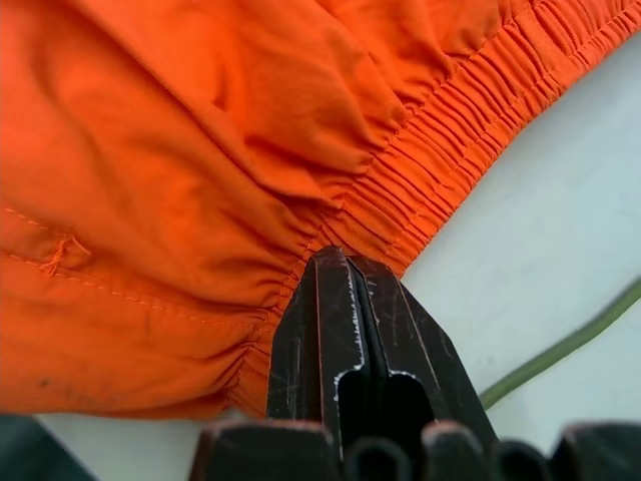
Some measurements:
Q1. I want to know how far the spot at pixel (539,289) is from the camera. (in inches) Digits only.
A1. 4.4

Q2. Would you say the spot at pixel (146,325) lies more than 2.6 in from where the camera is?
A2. Yes

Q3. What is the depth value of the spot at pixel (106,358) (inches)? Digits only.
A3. 3.5

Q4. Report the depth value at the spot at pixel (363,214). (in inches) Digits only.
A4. 3.9

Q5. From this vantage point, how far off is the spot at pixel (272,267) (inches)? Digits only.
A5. 4.0

